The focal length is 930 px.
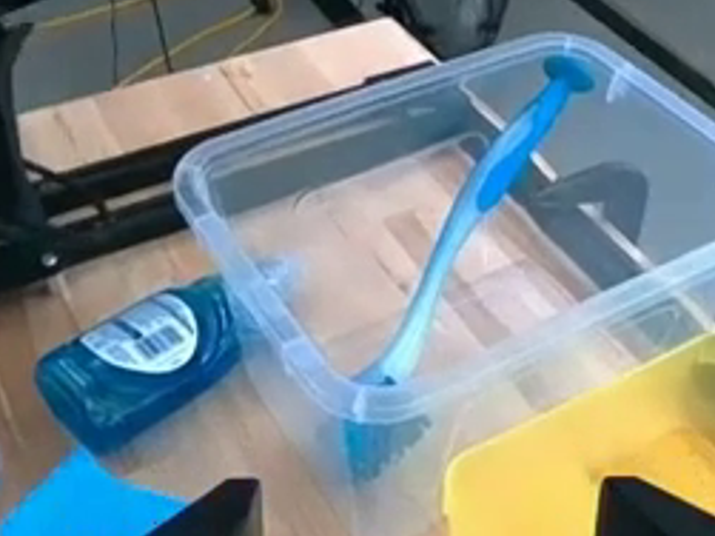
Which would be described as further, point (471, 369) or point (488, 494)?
point (488, 494)

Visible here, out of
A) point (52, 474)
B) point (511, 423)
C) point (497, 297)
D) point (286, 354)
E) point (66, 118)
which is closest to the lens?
point (286, 354)

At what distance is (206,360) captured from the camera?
20.00 inches

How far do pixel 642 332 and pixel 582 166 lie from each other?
145 mm

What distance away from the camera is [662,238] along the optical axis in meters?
0.49

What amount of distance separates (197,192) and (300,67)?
14.69 inches

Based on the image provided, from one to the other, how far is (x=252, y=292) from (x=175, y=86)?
42.3 cm

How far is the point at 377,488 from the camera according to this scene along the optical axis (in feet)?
1.33

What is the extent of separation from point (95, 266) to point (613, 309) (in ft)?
1.18

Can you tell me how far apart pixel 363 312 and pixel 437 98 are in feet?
0.48

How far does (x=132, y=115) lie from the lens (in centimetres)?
72.6

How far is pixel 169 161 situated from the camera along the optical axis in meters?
0.66

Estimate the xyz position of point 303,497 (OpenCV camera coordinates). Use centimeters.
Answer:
(-2.9, 12.1, 47.9)

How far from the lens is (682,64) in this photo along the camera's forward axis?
235.0 centimetres

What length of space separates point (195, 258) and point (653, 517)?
543 mm

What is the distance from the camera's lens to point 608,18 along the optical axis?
2.51m

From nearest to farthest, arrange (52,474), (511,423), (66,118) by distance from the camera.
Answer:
(511,423), (52,474), (66,118)

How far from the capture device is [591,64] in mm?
499

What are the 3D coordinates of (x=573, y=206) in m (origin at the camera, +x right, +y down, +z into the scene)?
(0.129, -0.035, 0.557)

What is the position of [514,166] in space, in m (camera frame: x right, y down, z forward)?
(0.081, -0.051, 0.485)

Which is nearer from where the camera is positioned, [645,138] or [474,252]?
[645,138]

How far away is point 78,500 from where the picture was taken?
18.09 inches

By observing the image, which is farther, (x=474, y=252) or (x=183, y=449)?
(x=474, y=252)
